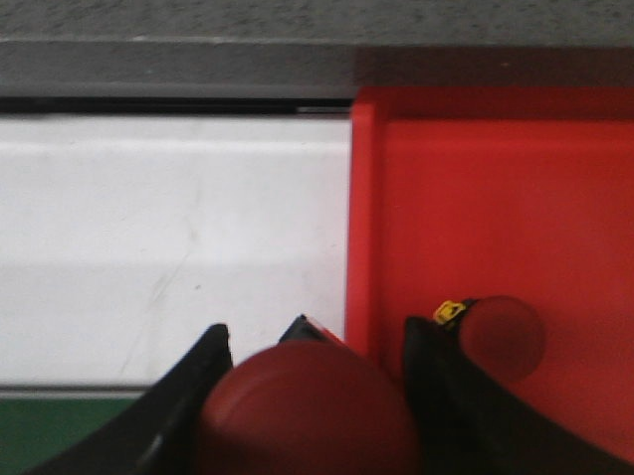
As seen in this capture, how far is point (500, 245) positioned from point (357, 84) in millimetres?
133

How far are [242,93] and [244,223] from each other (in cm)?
8.6

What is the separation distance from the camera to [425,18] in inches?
9.65

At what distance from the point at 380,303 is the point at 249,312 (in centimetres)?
8.1

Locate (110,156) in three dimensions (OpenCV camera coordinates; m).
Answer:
(-0.139, -0.055, 0.331)

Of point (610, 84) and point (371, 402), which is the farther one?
point (610, 84)

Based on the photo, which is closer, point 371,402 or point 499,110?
point 371,402

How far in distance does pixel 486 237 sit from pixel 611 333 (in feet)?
0.295

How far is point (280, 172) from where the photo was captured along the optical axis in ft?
1.073

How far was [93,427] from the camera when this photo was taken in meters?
0.242

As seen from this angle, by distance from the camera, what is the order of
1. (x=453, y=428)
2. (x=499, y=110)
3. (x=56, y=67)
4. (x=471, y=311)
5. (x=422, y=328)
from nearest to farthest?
(x=453, y=428)
(x=422, y=328)
(x=471, y=311)
(x=56, y=67)
(x=499, y=110)

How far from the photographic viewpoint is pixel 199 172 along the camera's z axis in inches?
12.91

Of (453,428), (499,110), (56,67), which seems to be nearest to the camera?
(453,428)

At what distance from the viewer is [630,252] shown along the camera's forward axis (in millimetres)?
306

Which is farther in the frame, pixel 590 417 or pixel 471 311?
pixel 590 417

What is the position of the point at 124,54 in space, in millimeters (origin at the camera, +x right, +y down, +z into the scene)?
(-100, -96, 255)

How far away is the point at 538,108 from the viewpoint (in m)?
0.309

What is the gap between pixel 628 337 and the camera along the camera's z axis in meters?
0.294

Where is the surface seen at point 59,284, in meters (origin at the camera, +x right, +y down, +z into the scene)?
(-0.162, 0.030, 0.310)

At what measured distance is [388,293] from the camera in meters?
0.303

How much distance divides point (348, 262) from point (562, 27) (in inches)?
6.37

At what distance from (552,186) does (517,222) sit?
3.5cm

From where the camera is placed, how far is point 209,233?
0.318 m
